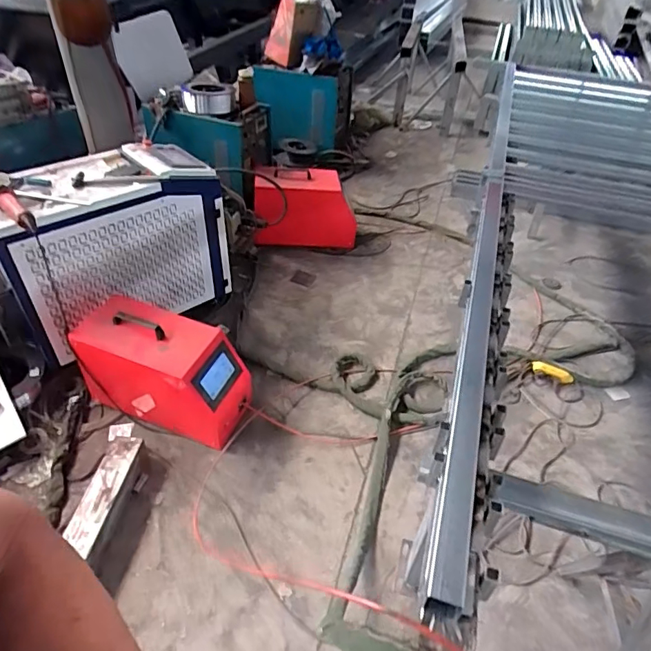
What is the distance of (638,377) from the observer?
6.965ft

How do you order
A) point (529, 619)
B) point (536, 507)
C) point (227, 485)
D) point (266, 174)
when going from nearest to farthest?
point (536, 507), point (529, 619), point (227, 485), point (266, 174)

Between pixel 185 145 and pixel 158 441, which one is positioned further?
pixel 185 145

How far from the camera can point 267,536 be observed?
1.621 metres

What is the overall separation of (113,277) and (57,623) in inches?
68.63

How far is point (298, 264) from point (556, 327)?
1321mm

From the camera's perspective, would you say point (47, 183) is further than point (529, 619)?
Yes

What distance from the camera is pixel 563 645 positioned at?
1.378 metres

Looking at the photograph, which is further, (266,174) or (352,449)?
(266,174)

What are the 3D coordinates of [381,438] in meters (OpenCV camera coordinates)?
(0.209, 0.425, 1.870)

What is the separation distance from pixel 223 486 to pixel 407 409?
0.754 metres

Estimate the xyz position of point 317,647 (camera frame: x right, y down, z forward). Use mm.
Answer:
(-22, 886, 1363)

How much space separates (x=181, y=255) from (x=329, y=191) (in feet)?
2.974

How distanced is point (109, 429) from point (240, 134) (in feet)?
5.141

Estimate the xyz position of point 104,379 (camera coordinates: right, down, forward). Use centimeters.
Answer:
(-84.3, 20.7, 189.2)

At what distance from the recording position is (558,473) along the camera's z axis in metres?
1.790

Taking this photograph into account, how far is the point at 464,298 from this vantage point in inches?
50.49

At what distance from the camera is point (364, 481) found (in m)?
1.731

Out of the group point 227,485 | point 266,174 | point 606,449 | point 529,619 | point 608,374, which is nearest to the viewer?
point 529,619

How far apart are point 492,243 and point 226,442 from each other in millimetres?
1184

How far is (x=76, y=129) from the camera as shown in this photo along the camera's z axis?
250.0 centimetres

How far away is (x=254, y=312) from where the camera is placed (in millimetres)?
2348

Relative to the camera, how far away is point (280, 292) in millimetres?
2548
